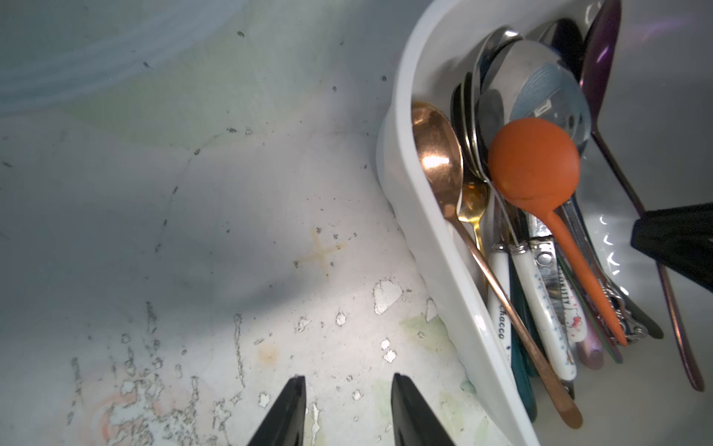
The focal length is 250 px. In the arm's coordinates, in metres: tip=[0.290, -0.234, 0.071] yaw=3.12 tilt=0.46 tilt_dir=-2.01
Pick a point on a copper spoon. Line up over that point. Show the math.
Copper spoon: at (435, 151)
Where the gripper would land: (332, 315)
Error right in the image: about 0.047 m
Error up in the image: about 0.086 m
Image right, in the arm's axes = (cos(yaw), sin(yaw)) = (cos(3.12), sin(3.12)) = (-1.000, 0.022)
Image up, in the arm's axes = (-sin(yaw), cos(yaw)) = (-0.022, -1.000)
Move = error right * image right + error up * image up = 0.047 * (-1.000, 0.022) + 0.086 * (-0.022, -1.000) = (-0.049, -0.085) m
Goal = tip + move = (0.290, -0.234) + (-0.049, -0.085) = (0.241, -0.319) m
Length of the move = sqrt((-0.049)^2 + (-0.085)^2) = 0.098 m
Lined up already (within 0.02 m)? 0.098 >= 0.02, so no
